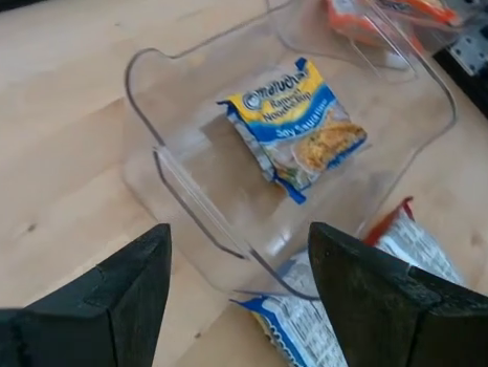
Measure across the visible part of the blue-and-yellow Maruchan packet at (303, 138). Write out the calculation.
Actual span: about 9.5 cm
Endpoints: (263, 86), (327, 169)
Span in pixels = sqrt((327 - 263)^2 + (169 - 86)^2) = 105 px
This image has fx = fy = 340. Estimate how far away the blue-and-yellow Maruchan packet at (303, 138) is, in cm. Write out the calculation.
Depth = focal length * actual span / span in pixels = 340 * 9.5 / 105 = 30.8 cm
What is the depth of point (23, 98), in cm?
25.6
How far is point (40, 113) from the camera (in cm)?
25.6
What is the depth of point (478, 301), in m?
0.059
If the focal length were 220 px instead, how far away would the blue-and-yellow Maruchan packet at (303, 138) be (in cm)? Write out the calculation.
Depth = focal length * actual span / span in pixels = 220 * 9.5 / 105 = 19.9 cm
